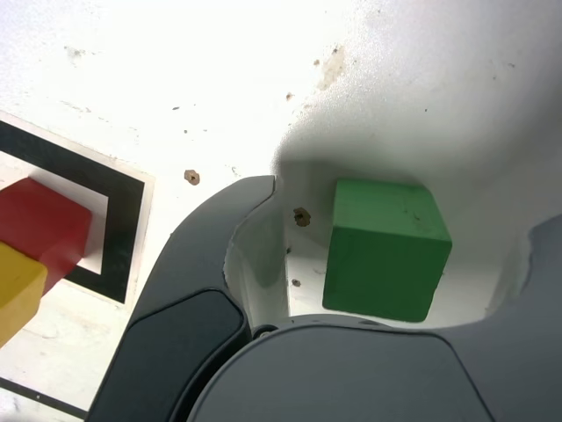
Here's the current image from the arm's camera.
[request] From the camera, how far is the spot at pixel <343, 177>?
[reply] about 15.0 centimeters
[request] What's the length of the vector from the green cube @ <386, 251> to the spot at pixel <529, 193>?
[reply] about 7.2 centimeters
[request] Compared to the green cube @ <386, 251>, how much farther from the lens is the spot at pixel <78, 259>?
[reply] about 8.7 centimeters
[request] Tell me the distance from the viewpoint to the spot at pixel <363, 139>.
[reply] about 14.0 centimeters
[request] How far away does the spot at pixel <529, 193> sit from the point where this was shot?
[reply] about 13.8 centimeters
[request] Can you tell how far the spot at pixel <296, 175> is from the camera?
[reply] about 15.4 centimeters
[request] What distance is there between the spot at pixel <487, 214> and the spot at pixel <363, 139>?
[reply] about 6.3 centimeters
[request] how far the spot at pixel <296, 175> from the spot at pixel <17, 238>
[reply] about 13.2 centimeters
